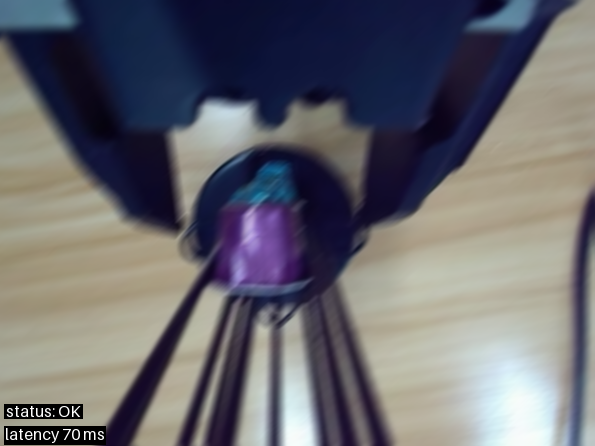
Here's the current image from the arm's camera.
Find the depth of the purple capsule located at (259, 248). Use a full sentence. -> The image puts the purple capsule located at (259, 248) at a depth of 10.4 centimeters.
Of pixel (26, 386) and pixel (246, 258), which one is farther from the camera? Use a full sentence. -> Of pixel (246, 258) and pixel (26, 386), the more remote from the camera is pixel (26, 386).
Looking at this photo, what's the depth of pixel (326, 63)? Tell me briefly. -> The range from the camera to pixel (326, 63) is 5.3 centimeters.
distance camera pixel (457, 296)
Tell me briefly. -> Along the camera's viewing axis, pixel (457, 296) is 26.0 centimeters out.
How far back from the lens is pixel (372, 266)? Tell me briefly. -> The image puts pixel (372, 266) at a depth of 25.3 centimeters.
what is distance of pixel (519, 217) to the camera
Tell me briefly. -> The image puts pixel (519, 217) at a depth of 24.7 centimeters.
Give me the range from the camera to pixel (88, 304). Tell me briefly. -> In camera coordinates, pixel (88, 304) has a depth of 25.2 centimeters.
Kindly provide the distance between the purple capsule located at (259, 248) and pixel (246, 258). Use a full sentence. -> A string stretched from the purple capsule located at (259, 248) to pixel (246, 258) would measure 0.5 centimeters.
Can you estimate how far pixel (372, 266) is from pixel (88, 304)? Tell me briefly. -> The distance from pixel (88, 304) to pixel (372, 266) is 20.7 centimeters.
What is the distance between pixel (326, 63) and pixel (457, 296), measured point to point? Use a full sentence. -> A string stretched from pixel (326, 63) to pixel (457, 296) would measure 24.5 centimeters.
